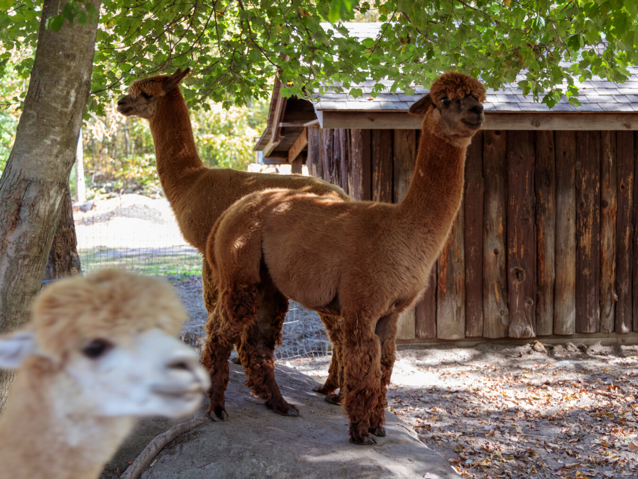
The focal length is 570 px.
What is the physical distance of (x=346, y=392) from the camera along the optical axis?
11.9ft

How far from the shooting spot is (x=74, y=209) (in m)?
21.9

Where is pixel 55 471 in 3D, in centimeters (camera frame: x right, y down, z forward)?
(-49, 43, 107)

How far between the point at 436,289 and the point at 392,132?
84.7 inches

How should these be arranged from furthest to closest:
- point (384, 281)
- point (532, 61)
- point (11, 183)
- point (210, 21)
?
point (210, 21) → point (532, 61) → point (384, 281) → point (11, 183)

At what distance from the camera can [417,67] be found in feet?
16.7

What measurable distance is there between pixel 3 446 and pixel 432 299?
6864 millimetres

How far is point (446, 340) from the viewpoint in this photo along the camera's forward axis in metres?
7.76

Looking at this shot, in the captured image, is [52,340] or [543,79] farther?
[543,79]

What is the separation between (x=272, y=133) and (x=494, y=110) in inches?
237

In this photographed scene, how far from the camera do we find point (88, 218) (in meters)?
20.1

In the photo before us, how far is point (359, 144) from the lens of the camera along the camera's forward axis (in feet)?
24.3

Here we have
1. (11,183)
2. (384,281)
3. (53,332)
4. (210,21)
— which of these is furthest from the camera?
(210,21)

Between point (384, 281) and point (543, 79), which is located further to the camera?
point (543, 79)

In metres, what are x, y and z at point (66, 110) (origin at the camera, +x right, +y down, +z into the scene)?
(-1.27, -0.65, 2.90)

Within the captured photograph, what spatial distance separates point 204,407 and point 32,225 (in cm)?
195

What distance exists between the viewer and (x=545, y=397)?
602 cm

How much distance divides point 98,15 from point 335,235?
185 centimetres

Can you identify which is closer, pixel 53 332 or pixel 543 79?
pixel 53 332

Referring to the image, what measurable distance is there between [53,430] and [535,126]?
701 cm

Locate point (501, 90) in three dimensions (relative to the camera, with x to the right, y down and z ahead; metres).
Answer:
(2.46, -2.00, 7.67)

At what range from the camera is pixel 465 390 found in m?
6.31

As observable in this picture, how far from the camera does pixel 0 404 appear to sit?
307 cm
